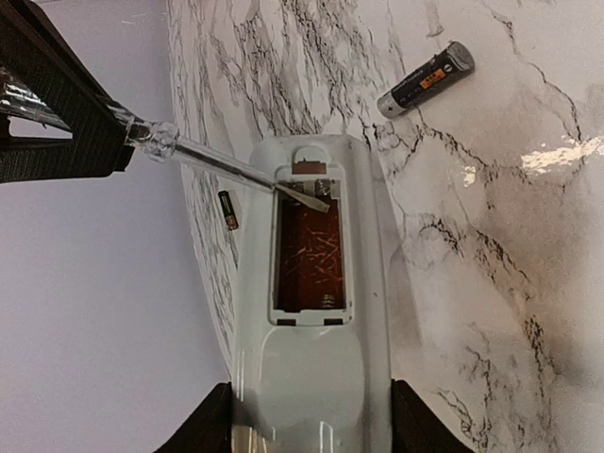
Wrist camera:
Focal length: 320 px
Depth reading at the white marble-patterned table at (x=491, y=235), in centimeters? A rough figure will do.
Answer:
10
Which of the spot at (x=355, y=188) or the spot at (x=368, y=367) is the shorter distance from the camera?
Answer:
spot at (x=368, y=367)
Am I right that the spot at (x=212, y=365) is closer to the camera than the spot at (x=472, y=410), or not?
Answer:
No
